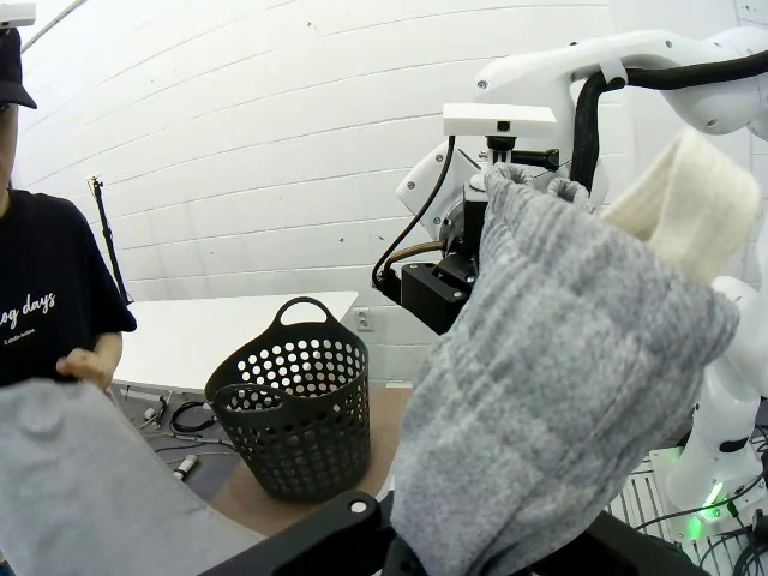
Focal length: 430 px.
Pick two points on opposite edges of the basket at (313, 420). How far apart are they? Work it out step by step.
Actual size ≈ 27.8 cm
Edge pixels: (247, 344), (365, 470)
Size in the image = √((365 - 247)² + (470 - 344)²) = 173 px
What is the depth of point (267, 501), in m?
0.606
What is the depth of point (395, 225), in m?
1.710
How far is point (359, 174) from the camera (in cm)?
167.9
